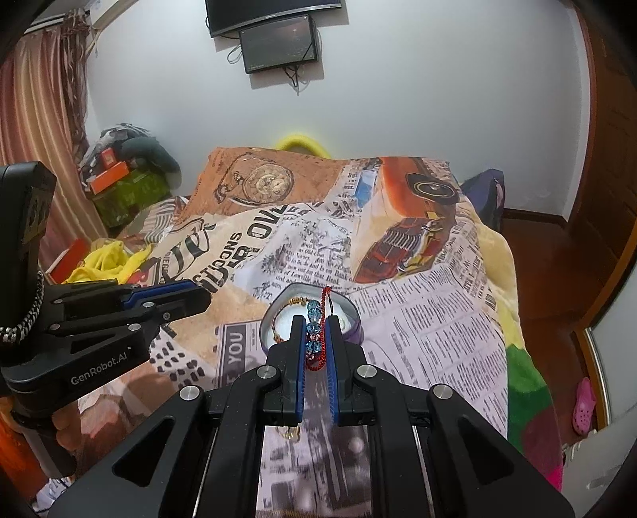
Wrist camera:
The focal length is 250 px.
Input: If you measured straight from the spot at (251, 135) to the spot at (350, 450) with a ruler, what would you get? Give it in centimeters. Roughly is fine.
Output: 151 cm
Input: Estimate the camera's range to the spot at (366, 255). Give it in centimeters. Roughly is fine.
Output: 34 cm
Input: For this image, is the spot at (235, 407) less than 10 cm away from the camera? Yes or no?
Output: yes
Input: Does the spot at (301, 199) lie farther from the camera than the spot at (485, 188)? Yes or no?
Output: no
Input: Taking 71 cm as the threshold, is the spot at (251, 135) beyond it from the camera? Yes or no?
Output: yes
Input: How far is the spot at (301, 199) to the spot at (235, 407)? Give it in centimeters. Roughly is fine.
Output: 53 cm
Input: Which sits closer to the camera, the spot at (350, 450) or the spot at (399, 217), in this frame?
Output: the spot at (350, 450)
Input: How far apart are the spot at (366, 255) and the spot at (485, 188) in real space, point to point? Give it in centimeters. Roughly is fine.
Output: 116 cm
